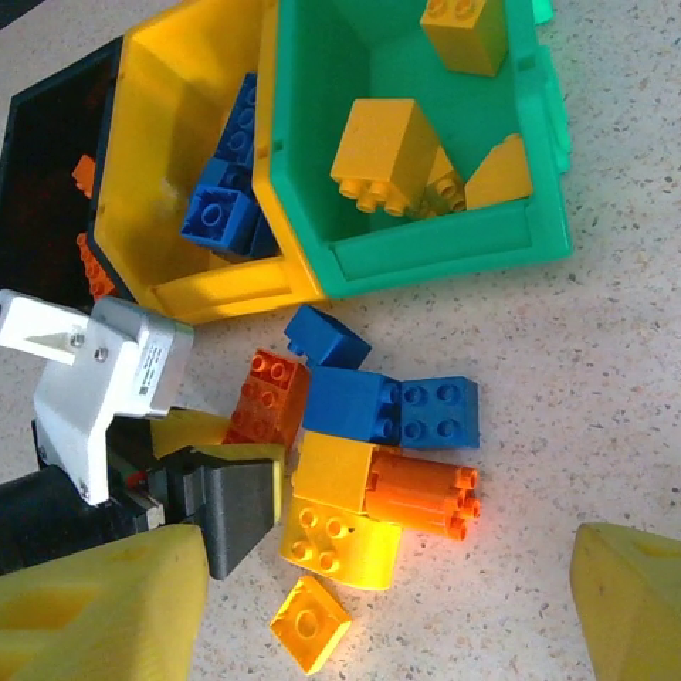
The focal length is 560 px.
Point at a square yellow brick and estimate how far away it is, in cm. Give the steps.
Location: (309, 624)
Edges: (286, 647), (334, 599)
Size in pixels = √((334 − 286)² + (647 − 599)²) = 68 px
Real size ≈ 3.4 cm
Distance = focal length × real size ÷ size in pixels = 560 × 3.4 ÷ 68 = 28.0 cm
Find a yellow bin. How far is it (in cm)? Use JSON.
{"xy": [189, 56], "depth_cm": 34.6}
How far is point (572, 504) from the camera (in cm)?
23.4
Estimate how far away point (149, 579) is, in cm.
7.3
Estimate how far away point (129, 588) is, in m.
0.068
